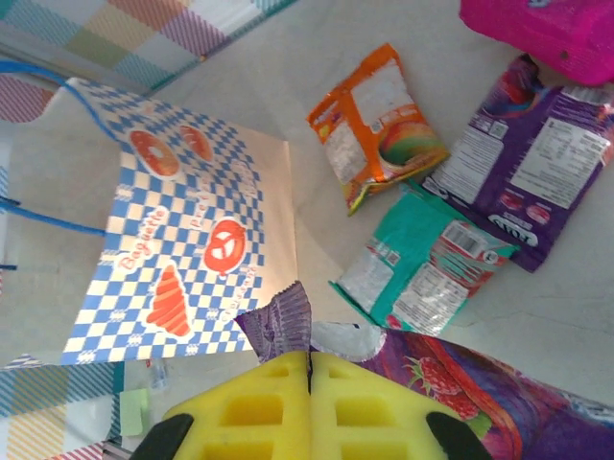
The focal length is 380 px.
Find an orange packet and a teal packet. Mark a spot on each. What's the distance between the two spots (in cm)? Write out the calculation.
Orange packet: pixel (378, 139), depth: about 39.9 cm
Teal packet: pixel (427, 259), depth: about 35.4 cm
Offset across the image: about 12.9 cm
Depth offset = 39.9 - 35.4 = 4.5 cm
Straight-line distance = sqrt(offset across the image^2 + depth offset^2) = sqrt(12.9^2 + 4.5^2) = 13.7 cm
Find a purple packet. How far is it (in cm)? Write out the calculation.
Position in the image: (533, 148)
Edges: (476, 113), (584, 192)
Size in the image = sqrt((584 - 476)^2 + (192 - 113)^2) = 134 px
True size: about 11.1 cm
Depth = focal length * true size / size in the image = 380 * 11.1 / 134 = 31.5 cm
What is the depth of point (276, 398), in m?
0.07
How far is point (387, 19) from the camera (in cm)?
46.0
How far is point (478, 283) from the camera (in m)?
0.34
